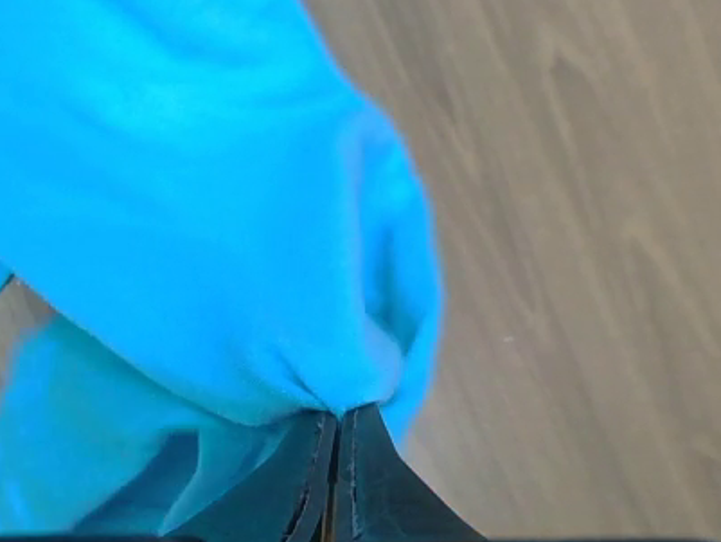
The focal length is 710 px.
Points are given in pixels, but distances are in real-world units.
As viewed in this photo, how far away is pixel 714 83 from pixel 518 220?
14.7 cm

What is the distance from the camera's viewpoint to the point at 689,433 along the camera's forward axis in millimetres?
397

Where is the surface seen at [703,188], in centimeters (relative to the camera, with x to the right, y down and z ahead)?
(19.6, -4.7, 40.6)

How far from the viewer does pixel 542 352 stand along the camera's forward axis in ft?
1.25

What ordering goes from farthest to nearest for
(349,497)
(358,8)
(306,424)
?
(358,8) > (306,424) > (349,497)

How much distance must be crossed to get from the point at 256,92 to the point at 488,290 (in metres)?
0.16

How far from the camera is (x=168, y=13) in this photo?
0.927ft

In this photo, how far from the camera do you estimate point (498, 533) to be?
14.54 inches

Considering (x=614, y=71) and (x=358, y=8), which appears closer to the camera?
(x=358, y=8)

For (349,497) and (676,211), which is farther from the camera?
(676,211)

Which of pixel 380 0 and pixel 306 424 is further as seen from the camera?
pixel 380 0

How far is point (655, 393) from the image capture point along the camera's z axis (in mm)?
393

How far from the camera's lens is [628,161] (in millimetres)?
396

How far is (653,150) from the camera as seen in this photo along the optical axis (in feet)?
1.31

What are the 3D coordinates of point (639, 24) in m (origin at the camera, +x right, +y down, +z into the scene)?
(0.155, -0.137, 0.401)

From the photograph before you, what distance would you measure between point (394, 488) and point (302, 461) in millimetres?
17

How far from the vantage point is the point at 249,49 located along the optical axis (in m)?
0.30

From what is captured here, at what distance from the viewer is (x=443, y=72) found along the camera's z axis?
375mm

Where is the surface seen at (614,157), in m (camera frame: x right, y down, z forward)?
(0.140, -0.062, 0.394)

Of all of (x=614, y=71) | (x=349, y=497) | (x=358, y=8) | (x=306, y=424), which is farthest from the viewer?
(x=614, y=71)

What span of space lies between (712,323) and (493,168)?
0.16 meters

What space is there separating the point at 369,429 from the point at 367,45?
0.938 ft

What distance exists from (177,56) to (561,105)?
0.685 feet
